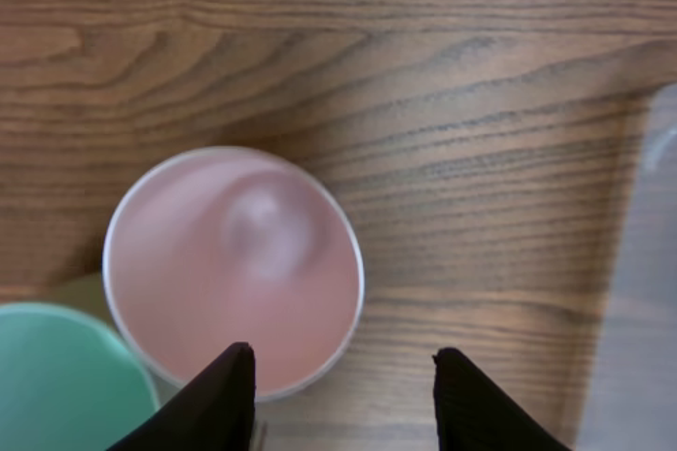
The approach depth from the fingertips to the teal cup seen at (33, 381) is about 0.048 metres.
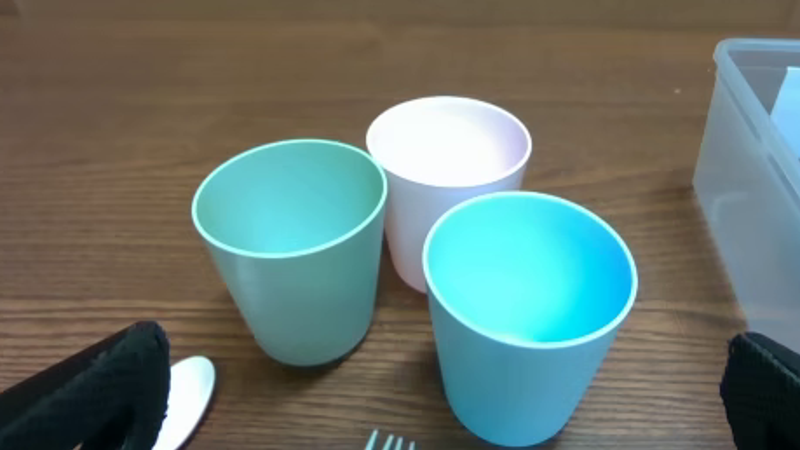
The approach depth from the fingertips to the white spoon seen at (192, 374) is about 0.109 metres.
